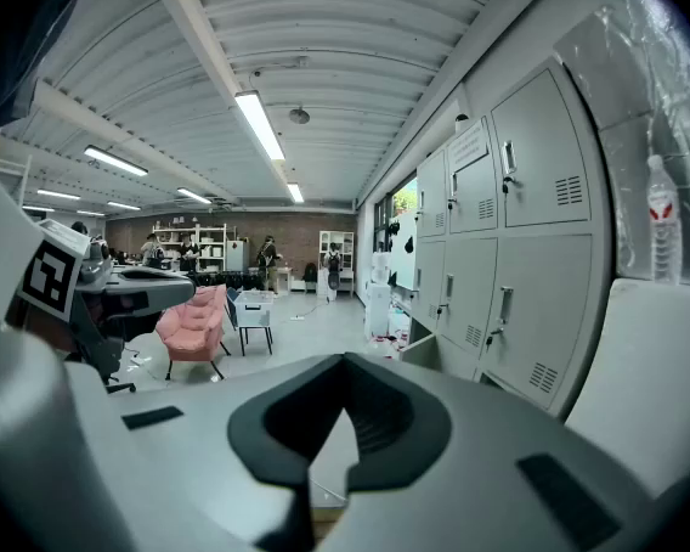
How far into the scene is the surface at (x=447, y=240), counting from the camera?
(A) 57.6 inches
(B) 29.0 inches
(B)
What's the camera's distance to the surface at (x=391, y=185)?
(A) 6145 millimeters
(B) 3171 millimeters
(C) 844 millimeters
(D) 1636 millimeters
(B)
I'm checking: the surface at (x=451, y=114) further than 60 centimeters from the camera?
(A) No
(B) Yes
(B)
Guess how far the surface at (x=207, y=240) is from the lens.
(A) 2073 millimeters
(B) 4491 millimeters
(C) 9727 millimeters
(B)
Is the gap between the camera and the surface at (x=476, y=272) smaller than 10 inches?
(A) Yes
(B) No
(B)
